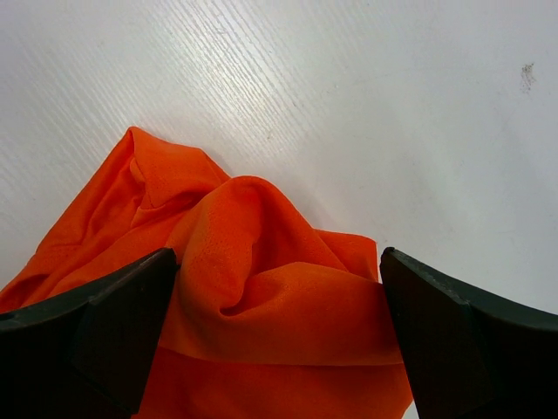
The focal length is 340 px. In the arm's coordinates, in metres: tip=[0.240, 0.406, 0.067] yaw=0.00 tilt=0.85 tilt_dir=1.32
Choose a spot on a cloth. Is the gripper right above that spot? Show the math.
Cloth: at (277, 331)
Where the gripper would land: (276, 256)
Error right in the image ≈ -0.007 m
Error up in the image ≈ -0.022 m
Image right, in the arm's axes = (cos(yaw), sin(yaw)) = (cos(0.00), sin(0.00)) = (1.000, 0.000)
Image up, in the arm's axes = (-sin(yaw), cos(yaw)) = (0.000, 1.000)
Move = error right · image right + error up · image up = -0.007 · (1.000, 0.000) + (-0.022) · (0.000, 1.000) = (-0.007, -0.022) m
Goal = tip + move = (0.240, 0.406) + (-0.007, -0.022) = (0.233, 0.384) m
Length of the move = √((-0.007)² + (-0.022)²) = 0.023 m
Lined up (within 0.02 m)? 0.023 ≥ 0.02, so no
